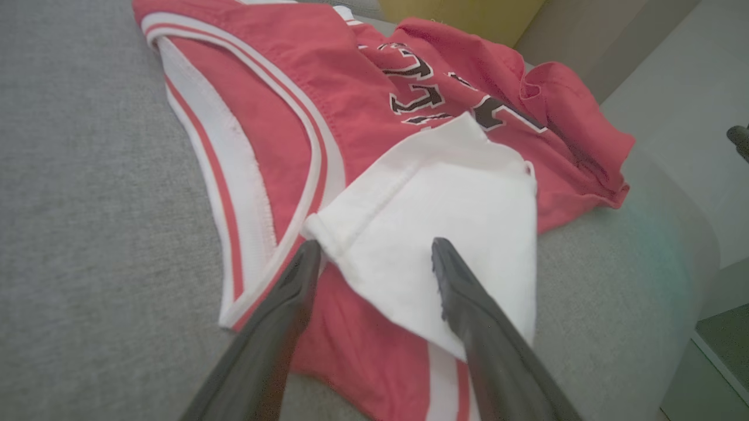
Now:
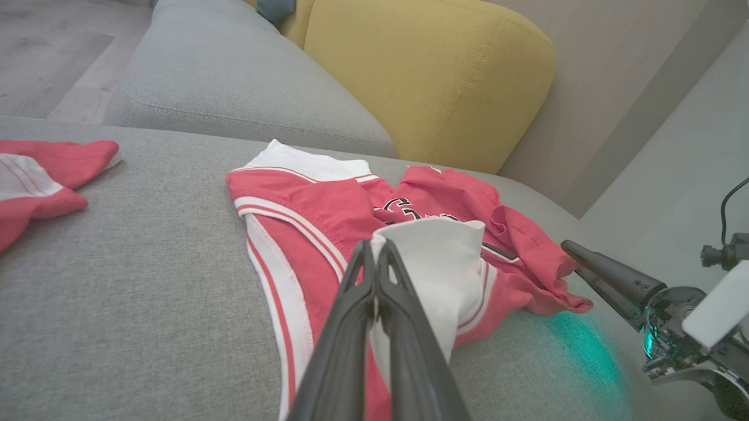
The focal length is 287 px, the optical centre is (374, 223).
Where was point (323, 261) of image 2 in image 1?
[282, 105]
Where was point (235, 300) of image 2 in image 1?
[146, 161]
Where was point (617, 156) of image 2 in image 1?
[647, 36]
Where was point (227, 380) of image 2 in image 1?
[132, 270]
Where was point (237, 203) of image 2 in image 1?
[145, 26]
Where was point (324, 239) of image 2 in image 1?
[282, 77]
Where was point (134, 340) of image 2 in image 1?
out of view
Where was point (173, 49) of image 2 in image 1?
out of view
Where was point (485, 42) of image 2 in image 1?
out of view
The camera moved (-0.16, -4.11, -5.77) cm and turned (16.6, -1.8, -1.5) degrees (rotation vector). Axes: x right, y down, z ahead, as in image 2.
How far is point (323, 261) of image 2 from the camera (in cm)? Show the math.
Match in image 1: (282, 105)
Lens distortion: small
Corrected for the turn = (282, 105) rotated by (-16.6, 1.8, 1.5) degrees = (300, 193)
Disparity in y = 193 - 261 = -68 px
Pixels from centre = 193 - 223 = -30 px
Depth = (focal length × move down - pixels from centre × move ahead) / disparity = (287 × (-4.11) - (-30) × (-5.77)) / (-68) = (-1179.57 - 173.1) / (-68) = -1352.67 / (-68) = 19.9 cm
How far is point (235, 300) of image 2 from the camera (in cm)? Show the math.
Match in image 1: (146, 161)
Lens distortion: small
Corrected for the turn = (146, 161) rotated by (-16.6, 1.8, 1.5) degrees = (166, 240)
Disparity in x = 166 - 235 = -69 px
Pixels from centre = 166 - 374 = -208 px
Depth = (focal length × move right - pixels from centre × move ahead) / disparity = (287 × (-0.16) - (-208) × (-5.77)) / (-69) = (-45.92 - 1200.16) / (-69) = -1246.08 / (-69) = 18.1 cm
